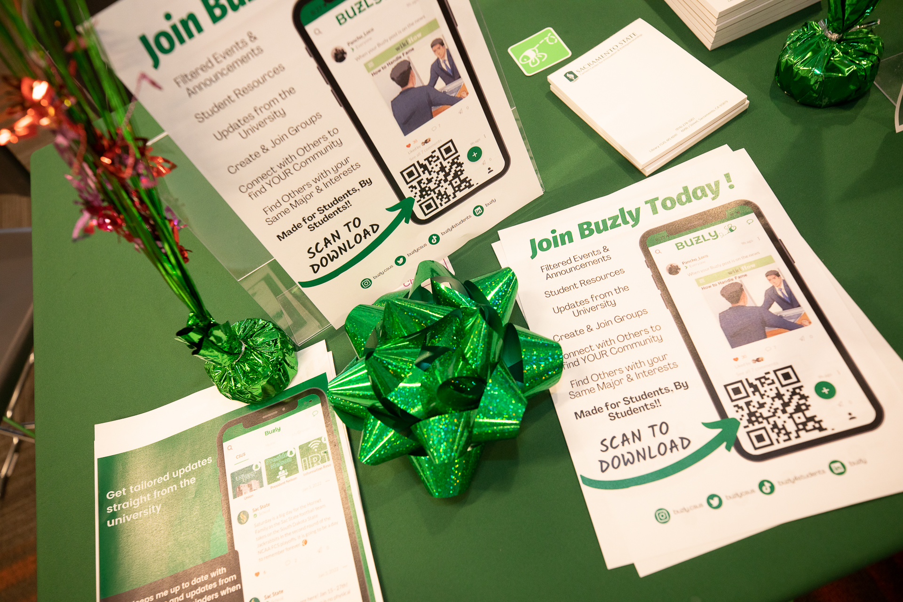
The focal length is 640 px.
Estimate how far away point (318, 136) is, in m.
0.454
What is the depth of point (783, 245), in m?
0.508
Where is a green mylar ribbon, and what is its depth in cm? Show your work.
Pixel: (440, 375)
Endpoints: (360, 457), (517, 279)
Span in the image = sqrt((517 - 360)^2 + (457 - 279)^2) = 237 px
Actual span ≈ 16.3 cm
Distance = focal length * actual span / span in the image = 640 * 16.3 / 237 = 44.0 cm
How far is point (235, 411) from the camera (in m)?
0.530
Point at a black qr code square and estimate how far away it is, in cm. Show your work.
Pixel: (773, 408)
Endpoints: (724, 384), (826, 430)
Span in the image = sqrt((826 - 724)^2 + (430 - 384)^2) = 112 px
Actual span ≈ 7.9 cm
Distance = focal length * actual span / span in the image = 640 * 7.9 / 112 = 45.1 cm
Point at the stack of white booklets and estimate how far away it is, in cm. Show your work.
Pixel: (645, 95)
Endpoints: (550, 75), (734, 116)
Span in the image = sqrt((734 - 550)^2 + (116 - 75)^2) = 189 px
Actual span ≈ 17.3 cm
Distance = focal length * actual span / span in the image = 640 * 17.3 / 189 = 58.6 cm
